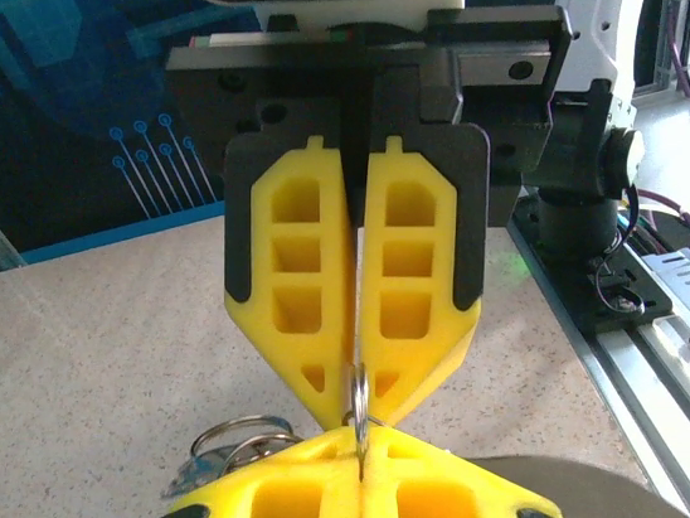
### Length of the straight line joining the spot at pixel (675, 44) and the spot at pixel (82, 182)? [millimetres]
826 mm

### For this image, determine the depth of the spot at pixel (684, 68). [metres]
0.617 m

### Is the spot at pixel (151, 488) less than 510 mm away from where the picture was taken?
Yep

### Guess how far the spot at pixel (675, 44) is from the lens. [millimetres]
611 mm

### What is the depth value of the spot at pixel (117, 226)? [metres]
0.770 m

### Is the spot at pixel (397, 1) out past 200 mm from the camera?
Nope

